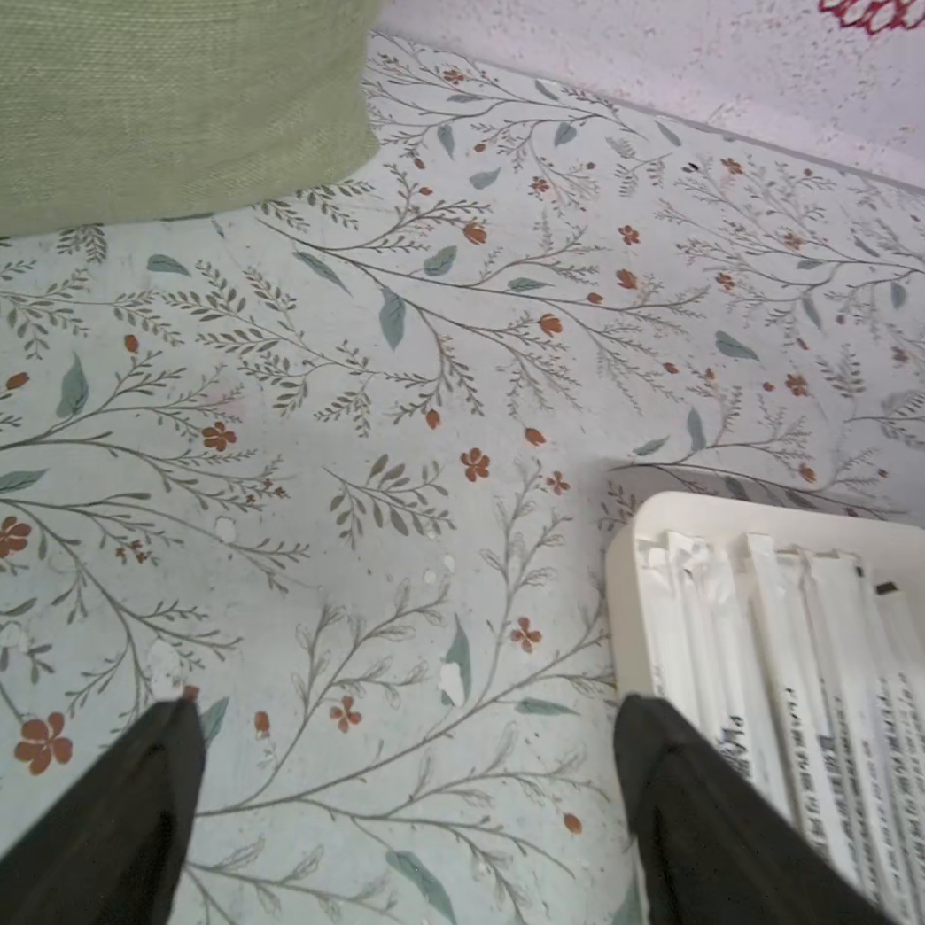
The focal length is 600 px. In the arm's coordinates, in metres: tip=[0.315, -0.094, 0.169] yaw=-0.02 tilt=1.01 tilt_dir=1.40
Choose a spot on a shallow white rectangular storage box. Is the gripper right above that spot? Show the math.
Shallow white rectangular storage box: pixel (905, 555)
Where the gripper would land: (332, 746)
Offset right in the picture ≈ 0.285 m
Offset up in the picture ≈ 0.081 m
Picture right, in the arm's axes = (cos(yaw), sin(yaw)) = (cos(-0.02), sin(-0.02)) = (1.000, -0.020)
Picture up, in the arm's axes = (-sin(yaw), cos(yaw)) = (0.020, 1.000)
Move = offset right * picture right + offset up * picture up = 0.285 * (1.000, -0.020) + 0.081 * (0.020, 1.000) = (0.287, 0.075) m
Target = tip + move = (0.315, -0.094) + (0.287, 0.075) = (0.602, -0.019) m
Length of the move = sqrt(0.287^2 + 0.075^2) = 0.297 m
Lined up (within 0.02 m)? 0.297 >= 0.02, so no
